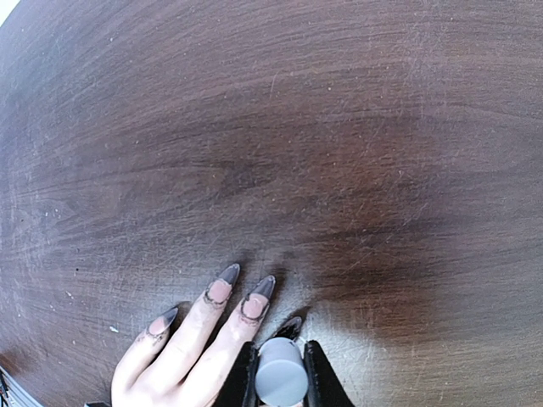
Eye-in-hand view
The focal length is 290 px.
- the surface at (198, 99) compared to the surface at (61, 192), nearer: the surface at (198, 99)
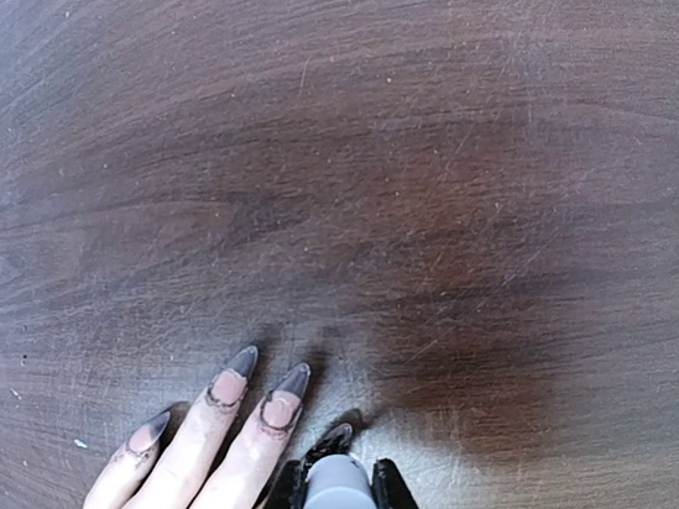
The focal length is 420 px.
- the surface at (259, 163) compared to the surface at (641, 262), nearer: the surface at (641, 262)
